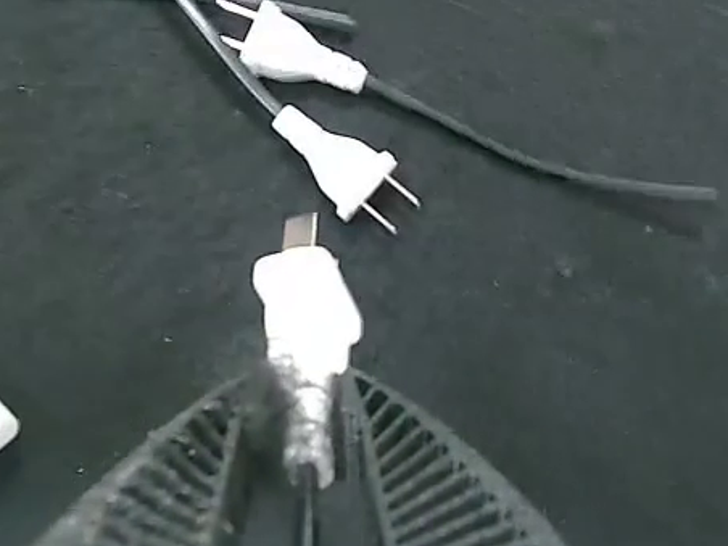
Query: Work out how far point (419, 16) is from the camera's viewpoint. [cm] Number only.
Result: 26.3
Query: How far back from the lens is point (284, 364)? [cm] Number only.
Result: 13.5
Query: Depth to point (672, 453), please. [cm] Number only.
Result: 23.6
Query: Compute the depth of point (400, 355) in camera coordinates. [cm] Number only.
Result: 22.9
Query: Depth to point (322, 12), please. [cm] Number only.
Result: 25.4
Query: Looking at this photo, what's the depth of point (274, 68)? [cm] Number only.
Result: 24.0
